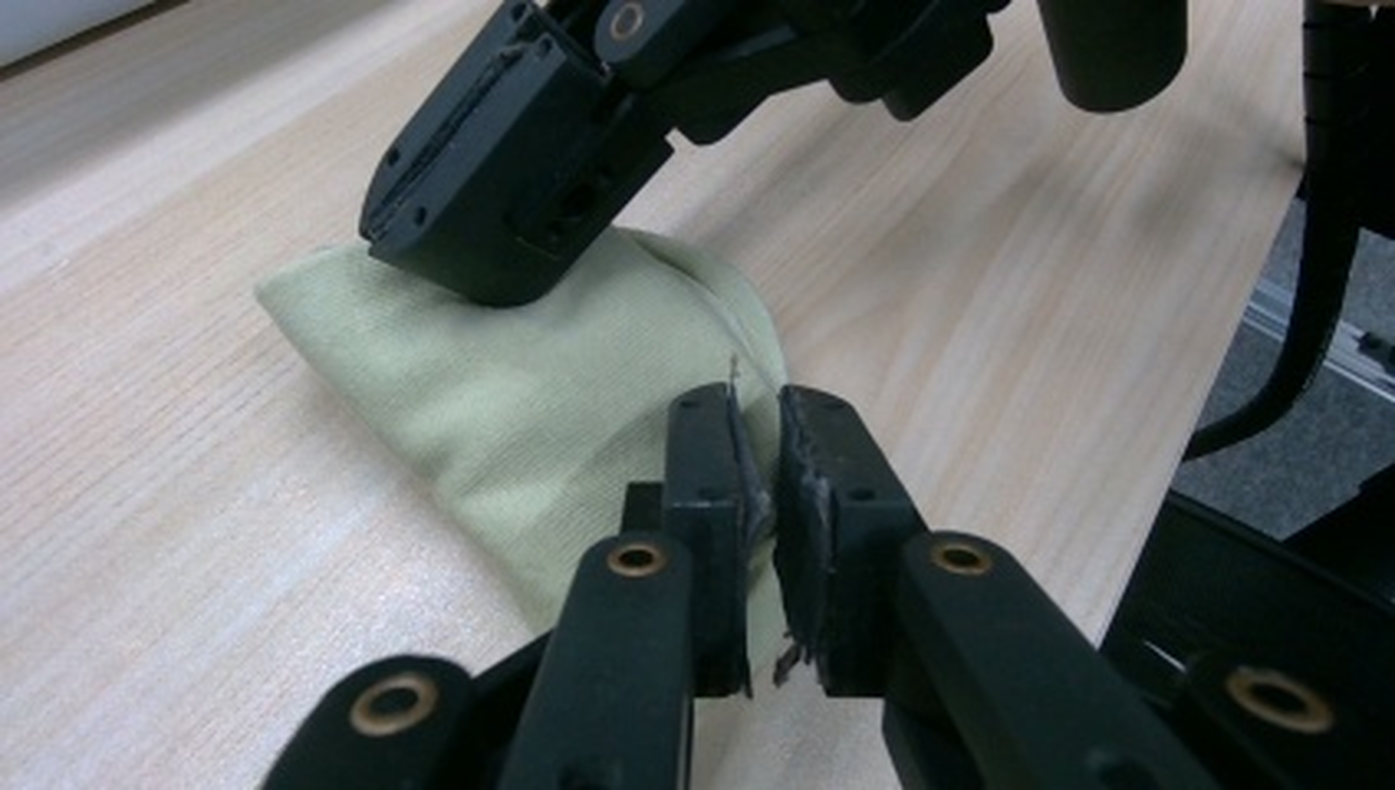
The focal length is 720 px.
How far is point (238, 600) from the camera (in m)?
0.110
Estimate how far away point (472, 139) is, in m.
0.092
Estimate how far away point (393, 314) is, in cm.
9.2
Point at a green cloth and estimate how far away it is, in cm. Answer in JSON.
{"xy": [544, 386], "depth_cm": 9.4}
